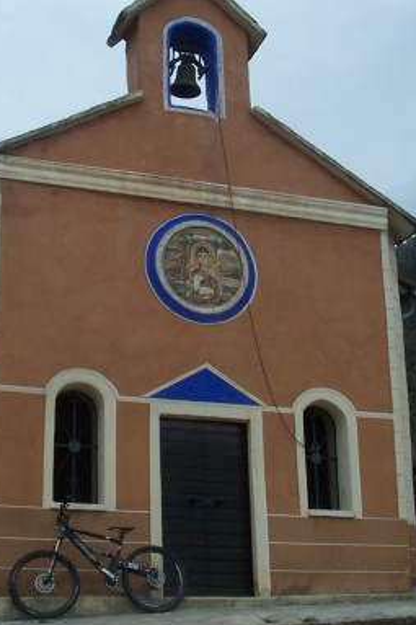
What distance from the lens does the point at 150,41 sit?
17.6 m

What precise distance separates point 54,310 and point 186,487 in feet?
9.37

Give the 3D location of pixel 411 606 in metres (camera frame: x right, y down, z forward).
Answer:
(2.31, 3.32, 13.70)

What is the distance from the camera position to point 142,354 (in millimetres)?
15641

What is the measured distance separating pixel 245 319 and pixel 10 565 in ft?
15.4

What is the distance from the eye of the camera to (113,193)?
53.3 feet

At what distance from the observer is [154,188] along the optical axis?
16491 mm

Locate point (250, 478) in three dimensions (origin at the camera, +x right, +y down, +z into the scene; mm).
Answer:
(556, 2187, 15827)

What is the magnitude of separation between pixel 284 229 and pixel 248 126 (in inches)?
65.9

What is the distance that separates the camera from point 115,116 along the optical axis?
16733 millimetres

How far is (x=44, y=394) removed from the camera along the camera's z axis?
14.9 m

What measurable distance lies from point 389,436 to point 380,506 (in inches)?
39.9

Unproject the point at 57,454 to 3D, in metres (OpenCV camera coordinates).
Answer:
(-1.90, 1.80, 15.16)

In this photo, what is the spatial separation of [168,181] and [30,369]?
11.4 ft

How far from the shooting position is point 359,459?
16.4 metres

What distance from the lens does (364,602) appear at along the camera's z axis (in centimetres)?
1508

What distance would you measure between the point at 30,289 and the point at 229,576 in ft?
14.7

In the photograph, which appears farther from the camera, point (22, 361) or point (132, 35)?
point (132, 35)

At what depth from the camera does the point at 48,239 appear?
1564cm
